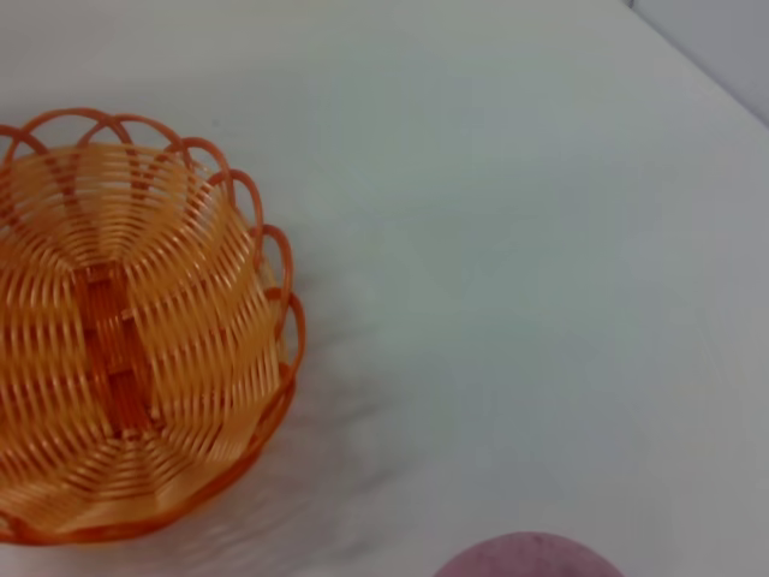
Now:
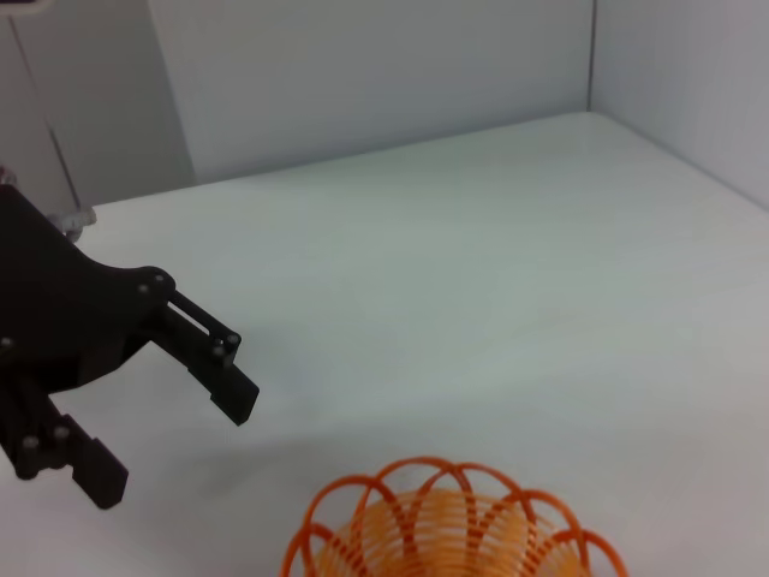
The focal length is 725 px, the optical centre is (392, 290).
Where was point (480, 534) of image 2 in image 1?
[144, 186]
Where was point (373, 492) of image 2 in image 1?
[21, 145]
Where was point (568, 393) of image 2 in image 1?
[271, 70]
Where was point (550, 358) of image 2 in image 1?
[259, 37]
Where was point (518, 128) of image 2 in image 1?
out of view
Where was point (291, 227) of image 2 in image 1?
out of view
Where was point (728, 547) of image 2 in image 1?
[389, 198]
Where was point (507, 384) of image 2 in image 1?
[209, 60]
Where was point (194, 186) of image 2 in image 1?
out of view
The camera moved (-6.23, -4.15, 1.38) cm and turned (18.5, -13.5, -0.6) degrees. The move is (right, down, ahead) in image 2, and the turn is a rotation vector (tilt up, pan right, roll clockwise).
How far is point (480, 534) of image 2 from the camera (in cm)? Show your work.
Same point in image 1: (144, 186)
Lens distortion: small
Corrected for the turn = (144, 186) rotated by (-18.5, 13.5, 0.6) degrees = (324, 421)
Parallax in x = 324 − 480 = -156 px
Pixels from centre = 324 − 392 = -68 px
Depth = (focal length × move right − pixels from centre × move ahead) / parallax = (725 × (-6.23) − (-68) × 1.38) / (-156) = (-4516.75 − (-93.84)) / (-156) = -4422.91 / (-156) = 28.4 cm
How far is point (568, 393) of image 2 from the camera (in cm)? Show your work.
Same point in image 1: (271, 70)
Lens distortion: small
Corrected for the turn = (271, 70) rotated by (-18.5, 13.5, 0.6) degrees = (447, 312)
Parallax in x = 447 − 568 = -121 px
Pixels from centre = 447 − 392 = 55 px
Depth = (focal length × move right − pixels from centre × move ahead) / parallax = (725 × (-6.23) − 55 × 1.38) / (-121) = (-4516.75 − 75.9) / (-121) = -4592.65 / (-121) = 38.0 cm
